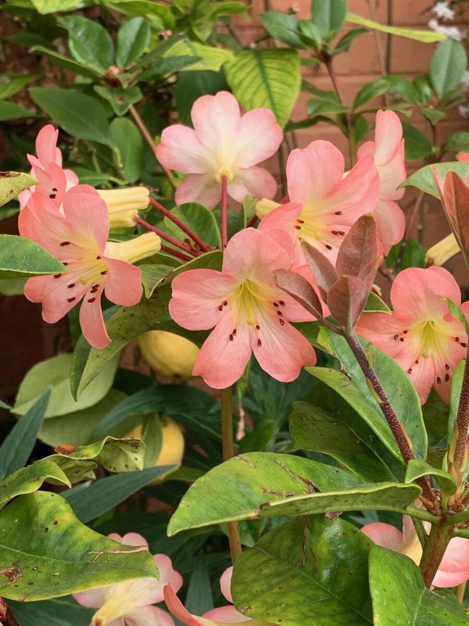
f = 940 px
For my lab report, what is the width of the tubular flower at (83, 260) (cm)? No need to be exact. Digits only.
7
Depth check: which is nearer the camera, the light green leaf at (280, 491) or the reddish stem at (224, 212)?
light green leaf
